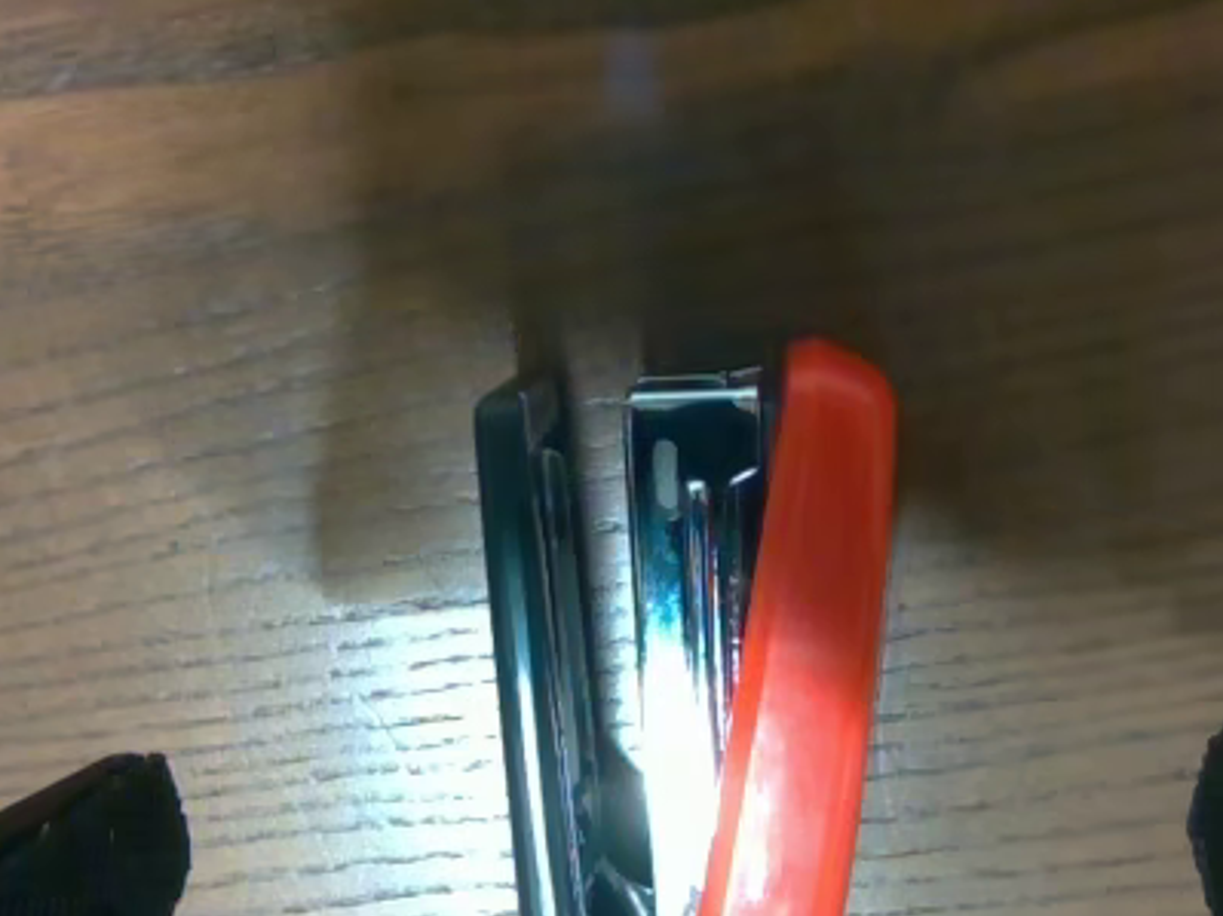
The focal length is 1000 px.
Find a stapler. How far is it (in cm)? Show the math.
Pixel: (681, 837)
Edges: (498, 678), (875, 678)
Apparent span = 875 - 498 = 377 px
Real span ≈ 3.8 cm
Depth = focal length × real span / apparent span = 1000 × 3.8 / 377 = 10.1 cm
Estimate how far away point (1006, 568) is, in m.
0.115
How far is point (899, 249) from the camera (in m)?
0.106
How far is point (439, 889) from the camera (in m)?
0.135
